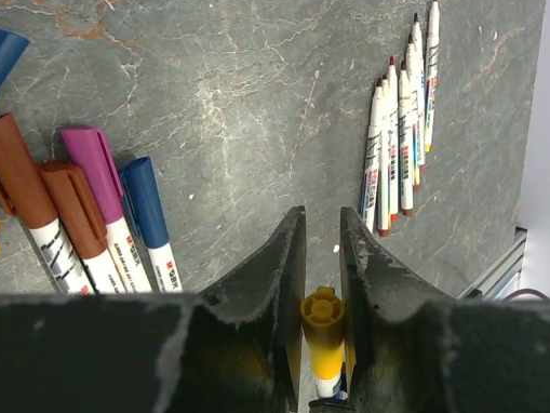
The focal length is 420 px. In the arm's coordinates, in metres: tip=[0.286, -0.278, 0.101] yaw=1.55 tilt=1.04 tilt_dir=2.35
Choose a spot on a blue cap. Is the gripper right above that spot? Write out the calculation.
Blue cap: pixel (143, 202)
Going straight down, the gripper lands at: (182, 174)
Gap right in the image ≈ -0.025 m
Gap up in the image ≈ -0.006 m
Image right, in the arm's axes = (cos(yaw), sin(yaw)) = (cos(1.55), sin(1.55)) = (0.021, 1.000)
Image up, in the arm's axes = (-sin(yaw), cos(yaw)) = (-1.000, 0.021)
Move = gap right × image right + gap up × image up = -0.025 × (0.021, 1.000) + (-0.006) × (-1.000, 0.021) = (0.005, -0.025) m
Goal = tip + move = (0.286, -0.278) + (0.005, -0.025) = (0.291, -0.303) m
Distance to move = √(0.005² + (-0.025)²) = 0.025 m
Lined up (within 0.02 m)? 0.025 ≥ 0.02, so no
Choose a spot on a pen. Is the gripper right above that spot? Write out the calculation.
Pen: pixel (3, 157)
Going straight down, the gripper lands at: (182, 174)
Gap right in the image ≈ -0.071 m
Gap up in the image ≈ 0.023 m
Image right, in the arm's axes = (cos(yaw), sin(yaw)) = (cos(1.55), sin(1.55)) = (0.021, 1.000)
Image up, in the arm's axes = (-sin(yaw), cos(yaw)) = (-1.000, 0.021)
Move = gap right × image right + gap up × image up = -0.071 × (0.021, 1.000) + 0.023 × (-1.000, 0.021) = (-0.024, -0.071) m
Goal = tip + move = (0.286, -0.278) + (-0.024, -0.071) = (0.262, -0.349) m
Distance to move = √((-0.024)² + (-0.071)²) = 0.075 m
Lined up (within 0.02 m)? 0.075 ≥ 0.02, so no
